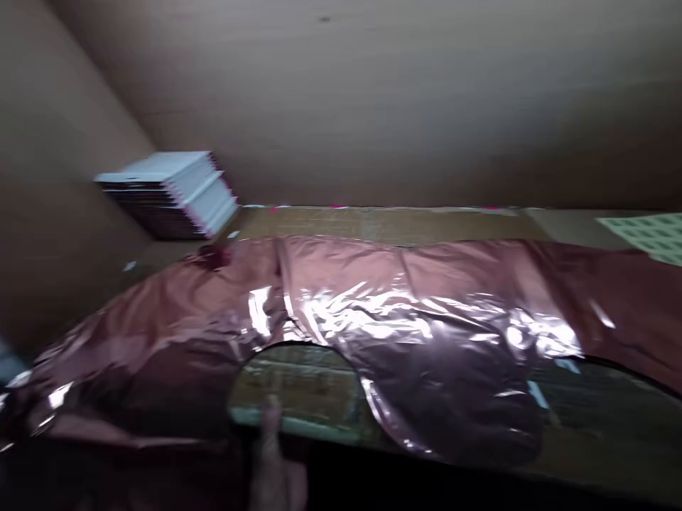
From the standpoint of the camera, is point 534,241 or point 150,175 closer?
point 150,175

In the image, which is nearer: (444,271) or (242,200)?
(444,271)

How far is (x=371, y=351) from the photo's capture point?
0.310m

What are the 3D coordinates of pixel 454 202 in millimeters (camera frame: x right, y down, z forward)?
(327, -206, 705)

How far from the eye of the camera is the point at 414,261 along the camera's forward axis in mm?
447

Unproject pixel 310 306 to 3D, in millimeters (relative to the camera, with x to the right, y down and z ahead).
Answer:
(-50, 111, 361)

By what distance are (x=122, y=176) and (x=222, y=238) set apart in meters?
0.231

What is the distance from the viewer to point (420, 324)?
34.5 centimetres

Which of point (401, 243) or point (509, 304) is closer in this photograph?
point (509, 304)

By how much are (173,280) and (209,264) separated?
77 mm

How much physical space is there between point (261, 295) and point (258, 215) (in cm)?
33.8

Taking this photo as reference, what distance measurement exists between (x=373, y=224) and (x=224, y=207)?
383 millimetres

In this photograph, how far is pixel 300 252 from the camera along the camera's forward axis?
18.19 inches

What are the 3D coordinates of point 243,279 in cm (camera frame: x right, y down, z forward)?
(-18.6, 6.0, 40.7)

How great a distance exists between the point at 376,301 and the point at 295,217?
35.6 centimetres

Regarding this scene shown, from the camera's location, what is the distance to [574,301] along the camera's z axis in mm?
386

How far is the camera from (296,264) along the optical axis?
0.435 metres

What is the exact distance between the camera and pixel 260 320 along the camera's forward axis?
34.0cm

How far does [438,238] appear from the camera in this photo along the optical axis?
0.502 meters

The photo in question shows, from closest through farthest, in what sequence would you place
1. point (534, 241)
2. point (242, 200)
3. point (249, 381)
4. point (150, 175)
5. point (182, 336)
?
point (249, 381) < point (182, 336) < point (150, 175) < point (534, 241) < point (242, 200)

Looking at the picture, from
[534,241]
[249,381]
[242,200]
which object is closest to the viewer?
[249,381]

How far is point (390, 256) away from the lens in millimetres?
459

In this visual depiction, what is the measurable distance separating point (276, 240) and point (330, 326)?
27.8cm
